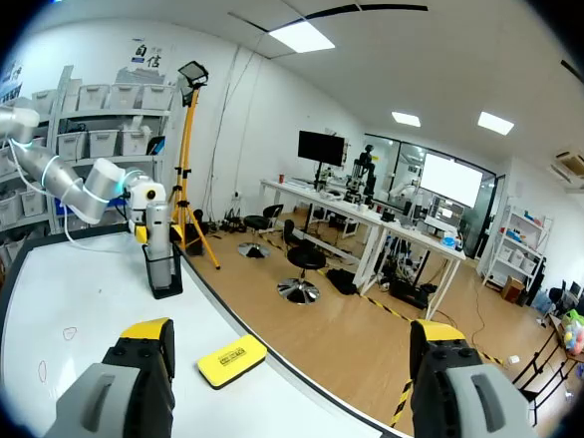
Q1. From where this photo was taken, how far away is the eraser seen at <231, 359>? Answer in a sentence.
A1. The range from the camera to the eraser seen at <231, 359> is 25.1 cm.

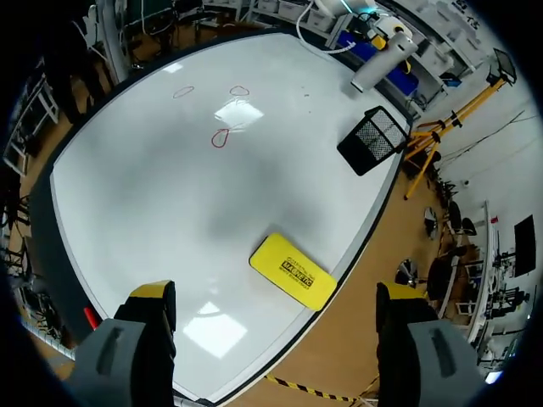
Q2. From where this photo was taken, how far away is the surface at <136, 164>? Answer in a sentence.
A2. The range from the camera to the surface at <136, 164> is 21.0 cm.

